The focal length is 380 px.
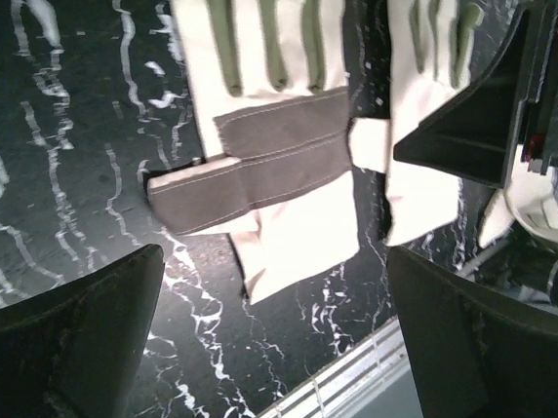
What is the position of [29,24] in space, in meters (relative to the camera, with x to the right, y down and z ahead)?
(-0.136, -0.101, 0.204)

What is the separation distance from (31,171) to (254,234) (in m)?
0.16

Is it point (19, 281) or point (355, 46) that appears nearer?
point (19, 281)

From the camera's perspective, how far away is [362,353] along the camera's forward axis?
44.3 centimetres

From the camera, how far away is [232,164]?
0.919 ft

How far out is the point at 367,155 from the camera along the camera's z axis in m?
0.35

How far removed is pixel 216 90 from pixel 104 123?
0.252ft

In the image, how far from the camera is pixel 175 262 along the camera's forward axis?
286mm

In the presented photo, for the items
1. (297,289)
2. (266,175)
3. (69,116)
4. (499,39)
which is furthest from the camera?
(499,39)

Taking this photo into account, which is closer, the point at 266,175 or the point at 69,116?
the point at 69,116

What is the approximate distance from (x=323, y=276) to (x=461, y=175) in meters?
0.17

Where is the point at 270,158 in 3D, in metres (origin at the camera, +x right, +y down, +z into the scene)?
(-0.006, -0.038, 0.290)

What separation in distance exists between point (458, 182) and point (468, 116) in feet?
0.84

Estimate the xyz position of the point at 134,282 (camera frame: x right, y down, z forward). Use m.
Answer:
(-0.045, 0.023, 0.119)

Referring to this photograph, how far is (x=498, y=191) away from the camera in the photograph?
52.0cm

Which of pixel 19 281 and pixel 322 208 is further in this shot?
pixel 322 208

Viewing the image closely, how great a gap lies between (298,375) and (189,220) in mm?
220

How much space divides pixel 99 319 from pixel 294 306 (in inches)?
11.10

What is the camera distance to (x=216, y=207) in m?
0.28

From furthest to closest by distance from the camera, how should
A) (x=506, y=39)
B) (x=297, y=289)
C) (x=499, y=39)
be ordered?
(x=499, y=39) > (x=297, y=289) > (x=506, y=39)

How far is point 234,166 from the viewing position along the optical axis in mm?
281

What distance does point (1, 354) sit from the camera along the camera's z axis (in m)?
0.06

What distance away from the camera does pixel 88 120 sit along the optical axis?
0.23 metres
